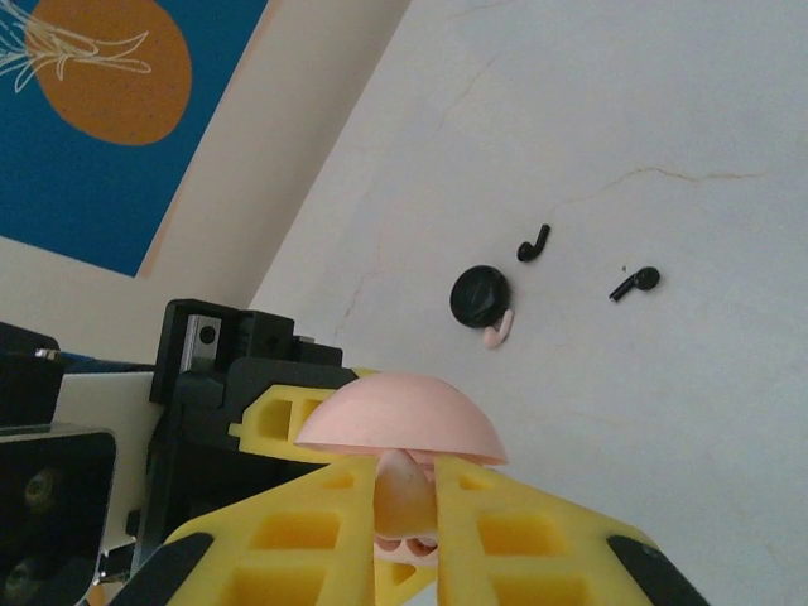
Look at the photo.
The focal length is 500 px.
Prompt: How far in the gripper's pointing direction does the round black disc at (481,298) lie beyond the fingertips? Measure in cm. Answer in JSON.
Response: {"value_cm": 26.2}

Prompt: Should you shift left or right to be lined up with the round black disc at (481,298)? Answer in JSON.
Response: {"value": "right"}

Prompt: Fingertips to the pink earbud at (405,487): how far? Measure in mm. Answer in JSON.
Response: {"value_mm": 5}

